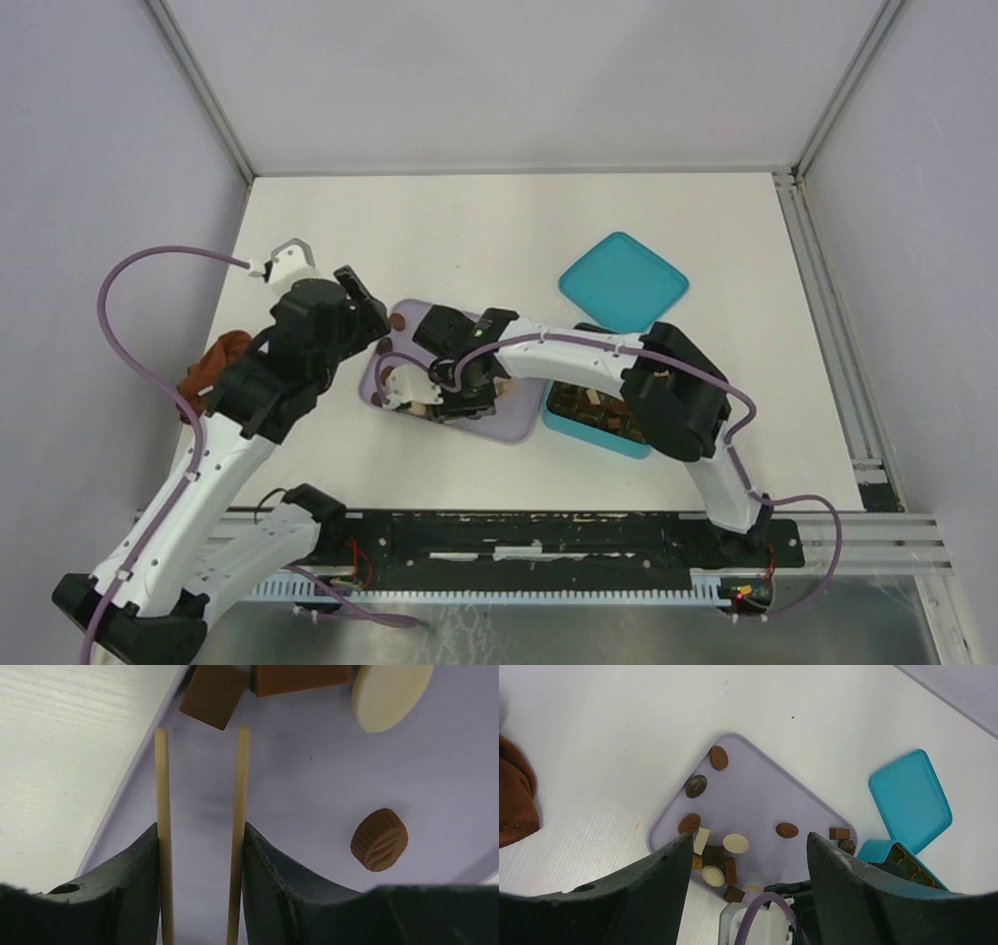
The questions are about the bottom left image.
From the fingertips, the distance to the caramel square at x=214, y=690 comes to 2.4in.
